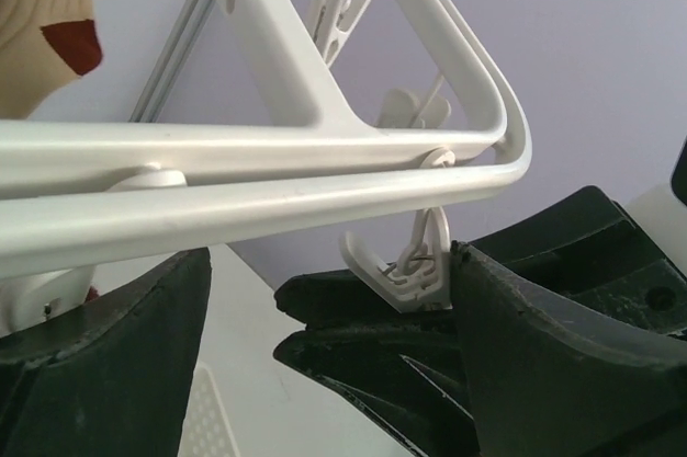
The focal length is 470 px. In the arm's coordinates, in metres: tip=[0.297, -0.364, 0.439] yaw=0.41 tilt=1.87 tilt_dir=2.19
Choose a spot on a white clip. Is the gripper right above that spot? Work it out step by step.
White clip: pixel (407, 282)
Spot straight below the gripper: (300, 287)
Offset right in the image ≈ 0.023 m
Offset up in the image ≈ -0.010 m
Image right, in the arm's axes = (cos(yaw), sin(yaw)) = (cos(0.41), sin(0.41)) = (0.917, 0.399)
Image up, in the arm's axes = (-sin(yaw), cos(yaw)) = (-0.399, 0.917)
Move = offset right · image right + offset up · image up = 0.023 · (0.917, 0.399) + (-0.010) · (-0.399, 0.917) = (0.025, 0.000) m
New position = tip + move = (0.297, -0.364) + (0.025, 0.000) = (0.322, -0.364) m
Length of the move = √(0.025² + 0.000²) = 0.025 m
Lined up (within 0.02 m)? 0.025 ≥ 0.02, so no
